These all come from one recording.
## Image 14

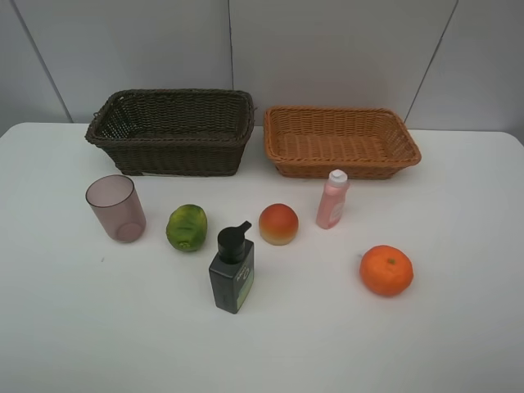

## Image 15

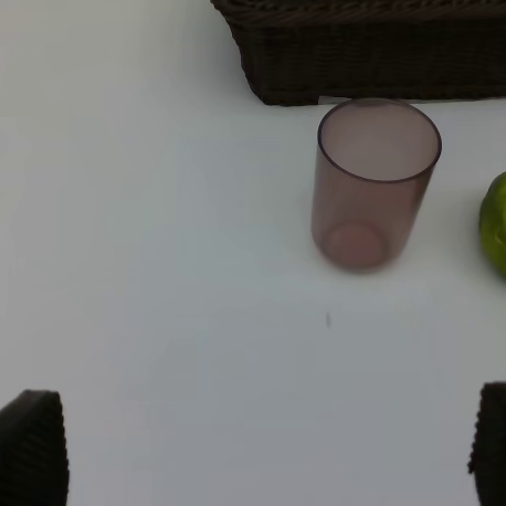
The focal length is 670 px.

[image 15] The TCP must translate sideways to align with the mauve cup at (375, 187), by 64 mm to the right.
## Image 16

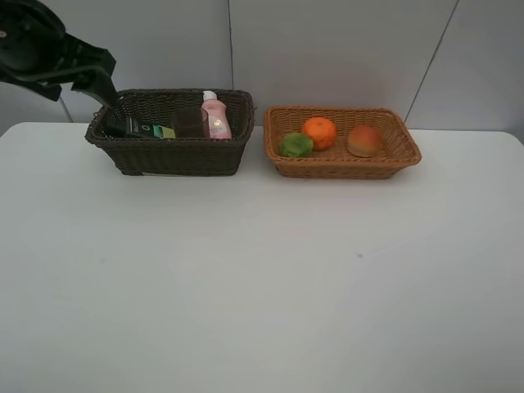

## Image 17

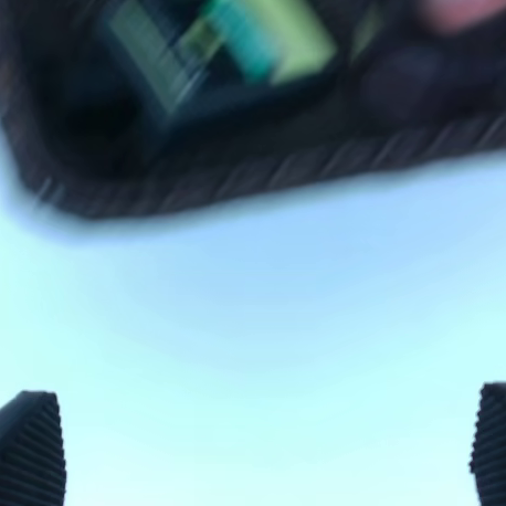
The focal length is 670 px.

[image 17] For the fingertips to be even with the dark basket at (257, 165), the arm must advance 212 mm.
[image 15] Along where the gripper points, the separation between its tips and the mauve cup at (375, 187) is 239 mm.
